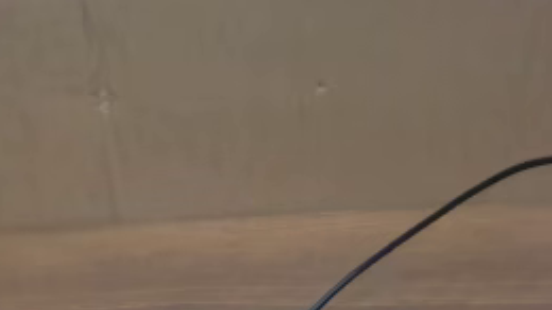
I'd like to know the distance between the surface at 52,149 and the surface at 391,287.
~33.4 centimetres

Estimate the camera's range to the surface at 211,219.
~63.8 centimetres

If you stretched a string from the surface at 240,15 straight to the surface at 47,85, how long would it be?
~18.3 centimetres

